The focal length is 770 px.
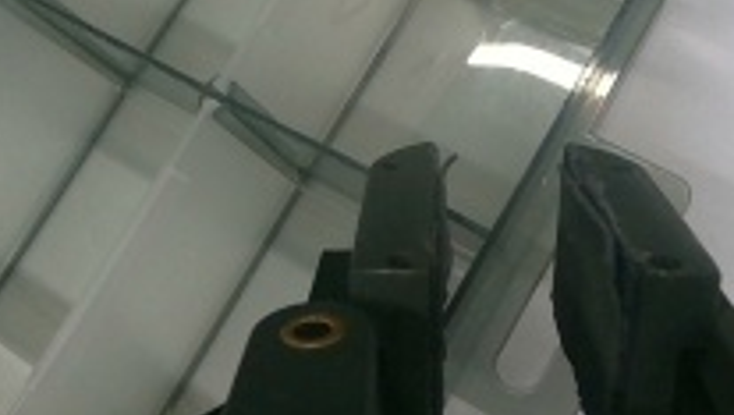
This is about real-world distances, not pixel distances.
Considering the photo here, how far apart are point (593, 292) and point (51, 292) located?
124mm

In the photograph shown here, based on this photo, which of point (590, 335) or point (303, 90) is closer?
point (590, 335)

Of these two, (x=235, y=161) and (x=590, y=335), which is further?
(x=235, y=161)

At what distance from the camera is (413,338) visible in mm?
75

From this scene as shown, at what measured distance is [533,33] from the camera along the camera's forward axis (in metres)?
0.151

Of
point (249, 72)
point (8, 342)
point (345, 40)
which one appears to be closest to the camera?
point (249, 72)

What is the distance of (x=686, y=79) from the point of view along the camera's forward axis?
0.460ft

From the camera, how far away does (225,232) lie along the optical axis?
138 millimetres

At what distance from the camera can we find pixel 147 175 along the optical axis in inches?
6.57

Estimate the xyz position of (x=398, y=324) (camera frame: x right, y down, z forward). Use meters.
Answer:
(0.003, 0.011, 0.075)

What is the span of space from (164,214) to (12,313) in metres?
0.067

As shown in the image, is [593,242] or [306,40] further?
[306,40]

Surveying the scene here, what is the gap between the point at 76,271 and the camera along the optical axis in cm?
16.6

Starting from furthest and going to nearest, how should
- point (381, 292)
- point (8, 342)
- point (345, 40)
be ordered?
point (8, 342), point (345, 40), point (381, 292)

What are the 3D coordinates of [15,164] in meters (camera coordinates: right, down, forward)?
(-0.068, -0.008, 0.157)

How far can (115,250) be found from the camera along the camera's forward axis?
116mm

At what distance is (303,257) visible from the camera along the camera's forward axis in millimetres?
152

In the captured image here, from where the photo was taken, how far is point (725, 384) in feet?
0.211

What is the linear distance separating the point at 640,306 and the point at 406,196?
3.0 centimetres

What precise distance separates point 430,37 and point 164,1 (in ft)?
0.195

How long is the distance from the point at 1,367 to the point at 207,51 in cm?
7.8

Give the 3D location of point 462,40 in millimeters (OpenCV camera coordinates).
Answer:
(20, -34, 154)

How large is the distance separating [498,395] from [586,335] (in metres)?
0.056
